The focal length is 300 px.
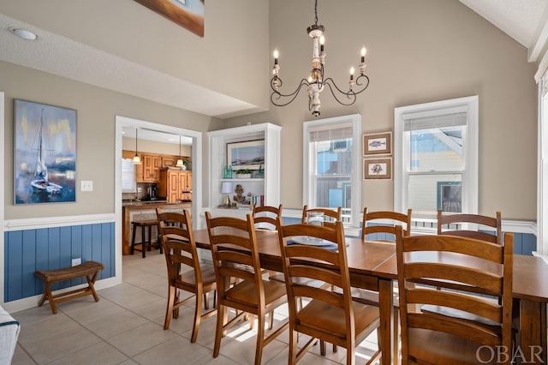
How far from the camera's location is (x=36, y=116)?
10.6ft

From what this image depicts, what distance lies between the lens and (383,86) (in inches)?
146

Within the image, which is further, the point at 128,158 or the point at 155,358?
the point at 128,158

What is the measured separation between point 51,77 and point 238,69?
2211 millimetres

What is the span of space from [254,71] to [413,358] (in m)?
4.10

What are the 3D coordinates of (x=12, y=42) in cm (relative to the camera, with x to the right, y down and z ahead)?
(-229, -122, 262)

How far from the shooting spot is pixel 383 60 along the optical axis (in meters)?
3.72

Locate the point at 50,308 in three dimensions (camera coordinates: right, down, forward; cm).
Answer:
(-237, 133, 317)

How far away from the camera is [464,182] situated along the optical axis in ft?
10.6

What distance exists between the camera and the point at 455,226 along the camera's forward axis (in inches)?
135

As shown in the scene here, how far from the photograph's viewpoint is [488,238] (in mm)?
2246

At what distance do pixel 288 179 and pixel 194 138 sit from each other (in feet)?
5.82

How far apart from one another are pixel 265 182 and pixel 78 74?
2619mm

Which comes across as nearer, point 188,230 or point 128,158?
point 188,230

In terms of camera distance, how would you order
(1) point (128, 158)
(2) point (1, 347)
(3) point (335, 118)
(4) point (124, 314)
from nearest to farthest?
(2) point (1, 347)
(4) point (124, 314)
(3) point (335, 118)
(1) point (128, 158)

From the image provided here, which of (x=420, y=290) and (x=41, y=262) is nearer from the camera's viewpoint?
(x=420, y=290)

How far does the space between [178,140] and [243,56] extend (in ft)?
17.2

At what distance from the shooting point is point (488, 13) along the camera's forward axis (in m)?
2.88

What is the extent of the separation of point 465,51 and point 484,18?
1.09 feet

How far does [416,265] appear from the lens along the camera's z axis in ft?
4.52

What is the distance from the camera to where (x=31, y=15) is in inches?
93.1

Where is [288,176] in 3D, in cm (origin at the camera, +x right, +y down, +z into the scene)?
(21, -8, 456)

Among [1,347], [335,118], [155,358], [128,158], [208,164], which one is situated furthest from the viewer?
[128,158]
